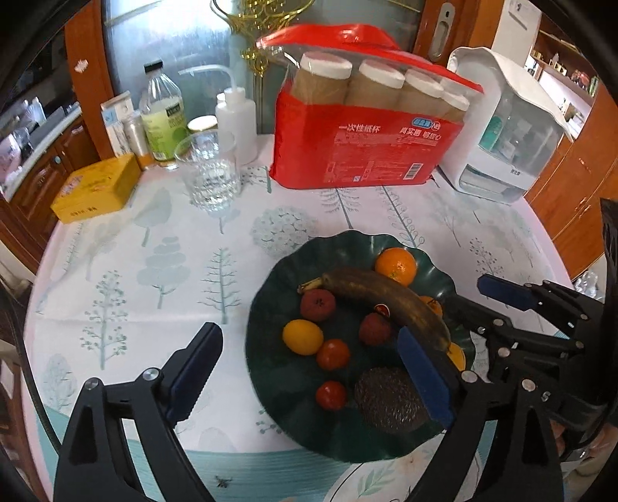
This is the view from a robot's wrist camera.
From the viewpoint of this photo, pixel 380,267 is 24.1 cm away.
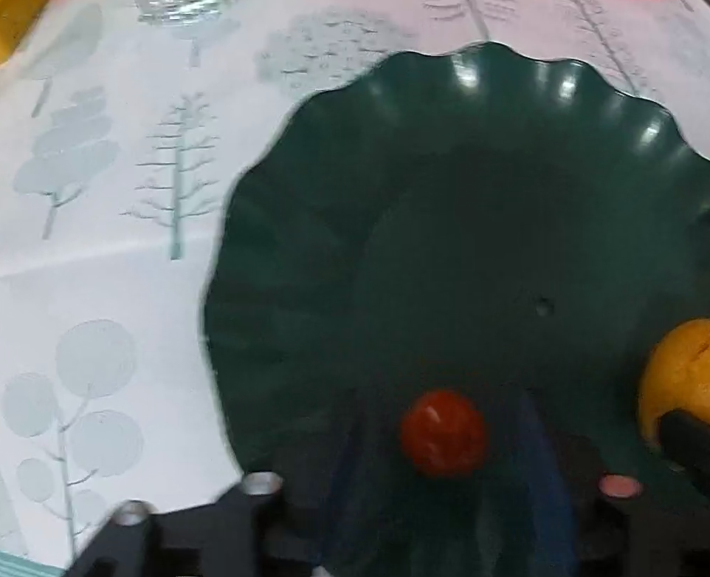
From the viewpoint of this photo, pixel 347,277 is 17.1 cm away.
